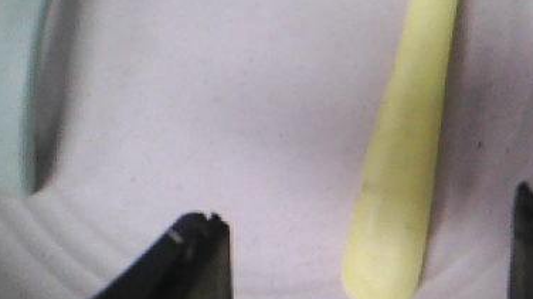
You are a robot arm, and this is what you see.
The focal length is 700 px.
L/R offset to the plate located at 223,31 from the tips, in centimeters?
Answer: 4 to the left
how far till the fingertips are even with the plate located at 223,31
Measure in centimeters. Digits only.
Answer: 10
